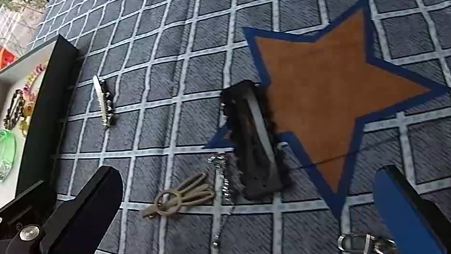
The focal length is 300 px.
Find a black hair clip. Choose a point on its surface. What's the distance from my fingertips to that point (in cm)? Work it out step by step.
Where the fingertips would meet: at (248, 166), depth ≈ 12.9 cm
Black hair clip: at (245, 106), depth ≈ 20.0 cm
Ahead = object depth - fingertip depth = 20.0 - 12.9 = 7.1 cm
Right of the fingertips ≈ -0.2 cm
Down from the fingertips ≈ -2.2 cm
Straight-line distance = √(ahead² + right² + down²) = √(7.1² + (-0.2)² + (-2.2)²) = 7.4 cm
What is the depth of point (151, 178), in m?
0.20
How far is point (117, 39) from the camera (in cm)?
31.4
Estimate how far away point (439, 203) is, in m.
0.13
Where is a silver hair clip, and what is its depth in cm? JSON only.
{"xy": [105, 100], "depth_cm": 26.3}
